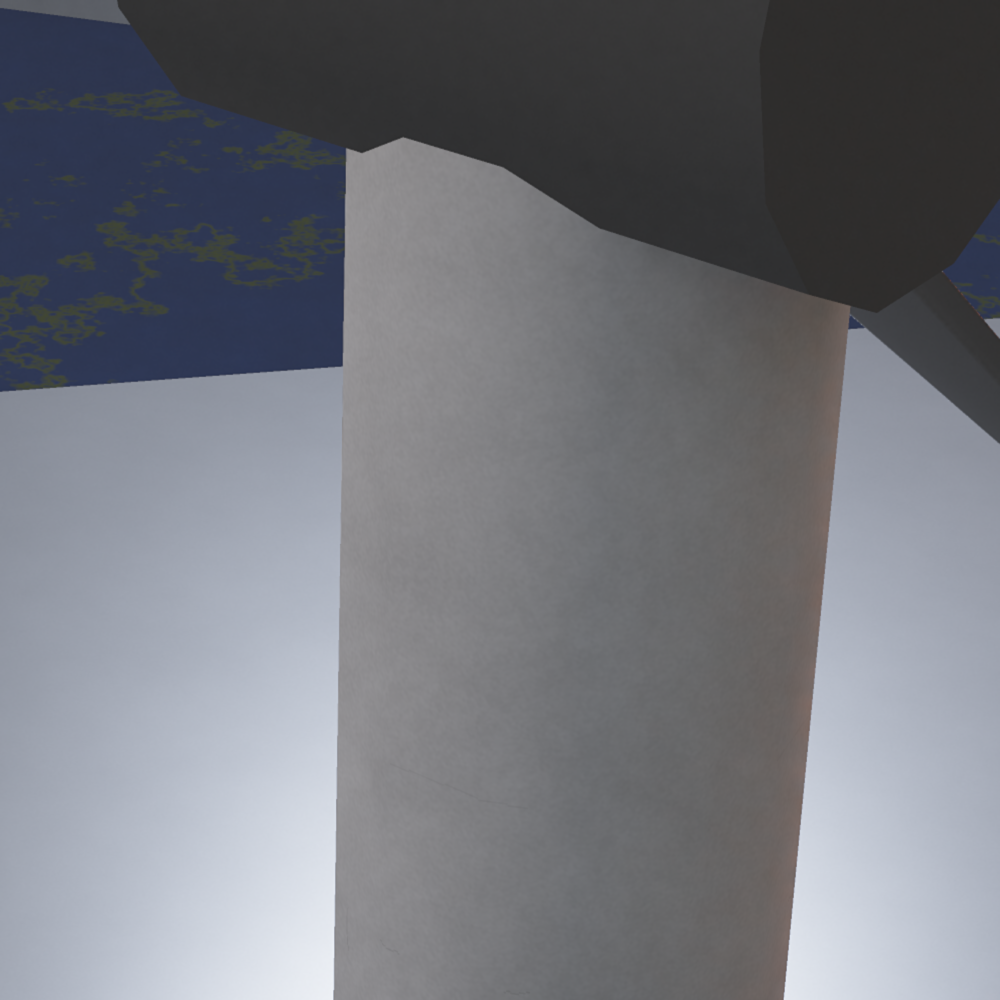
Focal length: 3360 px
Which one is closer up, point (340, 163) or point (746, 523)?
Options: point (340, 163) | point (746, 523)
point (746, 523)
Along the viewing direction, how far away is point (965, 774)?
Options: 108 centimeters | 54 centimeters | 216 centimeters | 27 centimeters
108 centimeters
How far is it from point (746, 523) over to point (574, 191)?
Options: 6 centimeters | 12 centimeters
6 centimeters
Work out how far point (24, 119) is from the camera's viewpoint.
Options: 567 centimeters | 353 centimeters
353 centimeters
Give me the range from the camera to point (307, 857).
Options: 102 centimeters | 49 centimeters
102 centimeters
Tell me how far it is between point (126, 341) and point (340, 163).
Options: 18 centimeters | 81 centimeters | 30 centimeters | 49 centimeters
49 centimeters
Need to know the nearer one: point (126, 341) or point (574, 191).
Options: point (126, 341) | point (574, 191)
point (574, 191)
